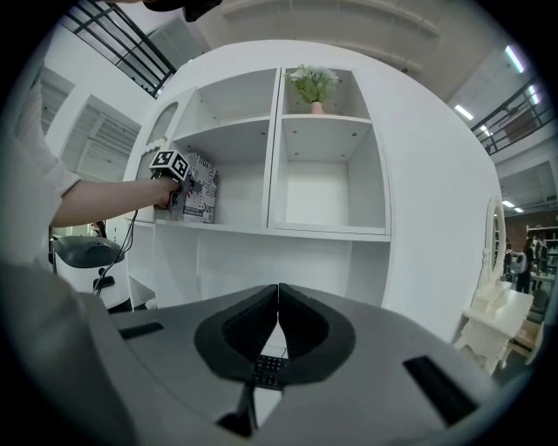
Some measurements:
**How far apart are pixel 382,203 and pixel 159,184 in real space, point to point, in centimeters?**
55.8 centimeters

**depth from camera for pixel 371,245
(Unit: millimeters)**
Its depth is about 325 millimeters.

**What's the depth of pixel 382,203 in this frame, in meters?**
About 0.264 meters.

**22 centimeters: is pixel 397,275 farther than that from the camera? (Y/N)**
Y.

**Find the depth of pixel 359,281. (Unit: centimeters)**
Around 36.6 centimeters.

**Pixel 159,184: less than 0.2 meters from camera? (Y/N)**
N.

